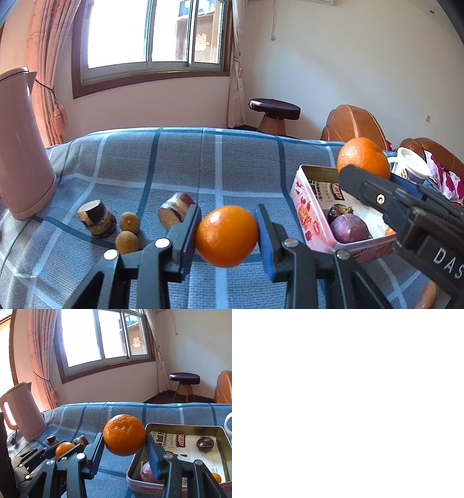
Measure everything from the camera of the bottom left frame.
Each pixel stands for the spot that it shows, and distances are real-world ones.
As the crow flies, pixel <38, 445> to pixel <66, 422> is 14.5 cm.
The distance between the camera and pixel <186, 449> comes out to 18.9 cm.
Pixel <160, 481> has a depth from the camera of 11.2 cm.
